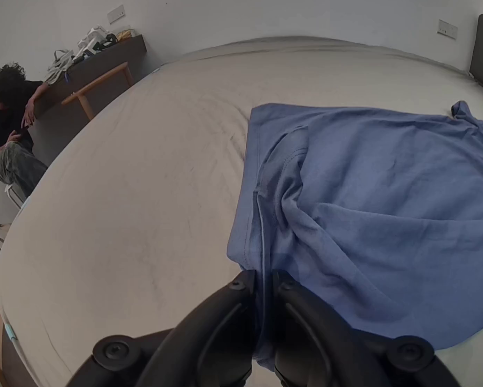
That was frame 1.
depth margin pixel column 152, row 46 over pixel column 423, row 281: 37.1 inches.
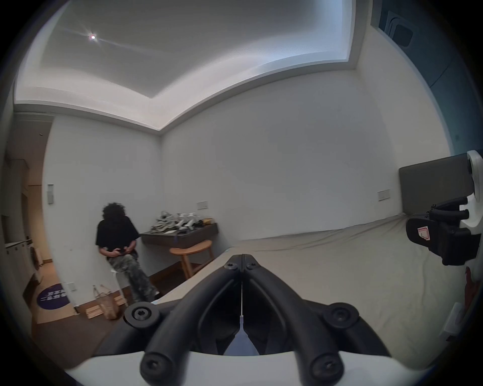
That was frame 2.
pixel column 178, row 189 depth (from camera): 81.0 inches.
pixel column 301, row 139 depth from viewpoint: 53.6 inches.
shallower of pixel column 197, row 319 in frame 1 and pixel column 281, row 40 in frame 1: Pixel column 197, row 319 in frame 1.
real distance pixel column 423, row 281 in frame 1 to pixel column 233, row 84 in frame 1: 21.5 inches.
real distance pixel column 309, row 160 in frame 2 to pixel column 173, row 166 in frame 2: 75.8 inches.
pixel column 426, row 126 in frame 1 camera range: 8.7 inches.
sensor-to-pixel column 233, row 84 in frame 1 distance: 18.5 inches.
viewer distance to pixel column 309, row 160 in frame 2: 52.9 inches.
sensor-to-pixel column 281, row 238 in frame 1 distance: 6.3 inches.
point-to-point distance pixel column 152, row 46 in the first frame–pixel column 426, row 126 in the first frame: 61.5 inches.
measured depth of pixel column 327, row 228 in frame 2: 50.7 inches.
